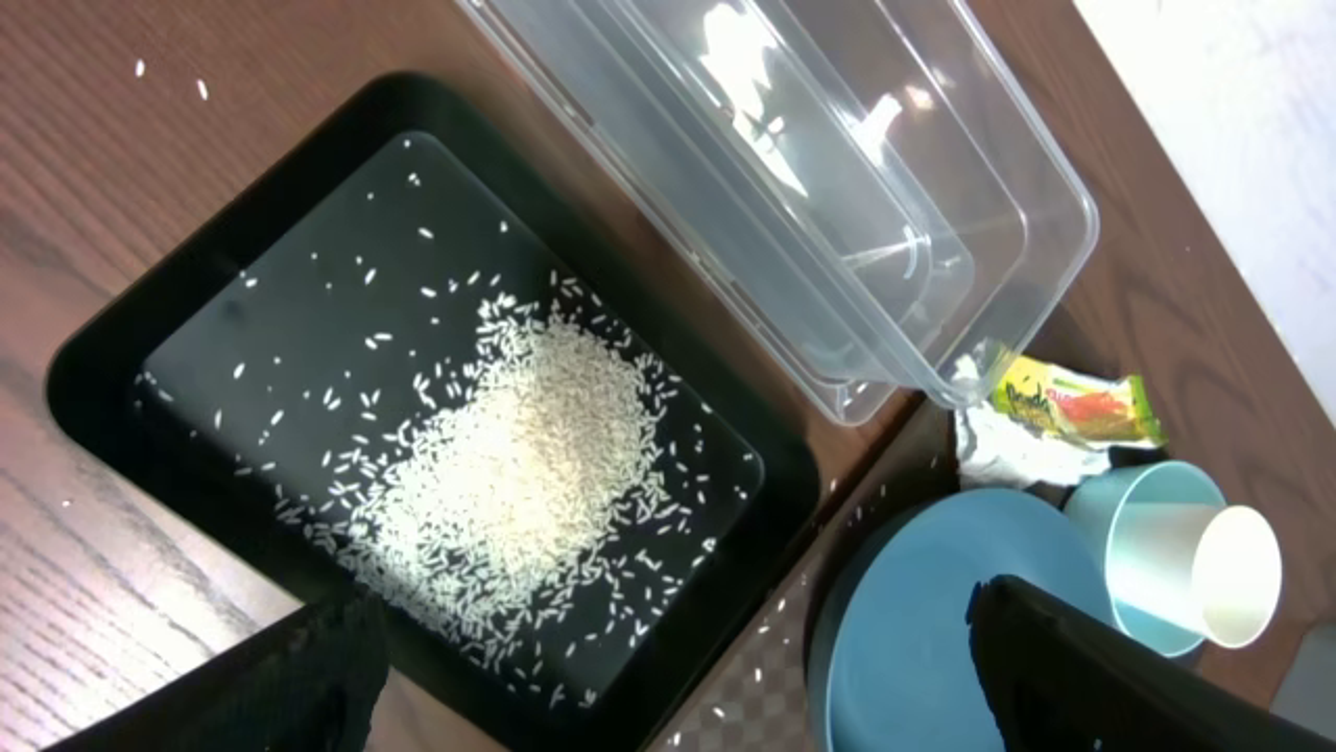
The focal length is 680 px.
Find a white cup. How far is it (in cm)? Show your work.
Pixel: (1195, 554)
Edge pixels: (1190, 629), (1198, 504)
Size in the image = √((1198 − 1190)² + (629 − 504)²) = 125 px
Actual size ≈ 6.9 cm
Depth = focal length × actual size ÷ size in the image = 680 × 6.9 ÷ 125 = 37.5 cm
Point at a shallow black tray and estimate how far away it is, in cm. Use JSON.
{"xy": [193, 322], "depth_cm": 27.0}
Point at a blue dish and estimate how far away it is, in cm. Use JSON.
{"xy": [892, 679], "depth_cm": 39.1}
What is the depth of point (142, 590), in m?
0.266
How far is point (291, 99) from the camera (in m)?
0.285
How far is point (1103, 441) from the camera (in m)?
0.416
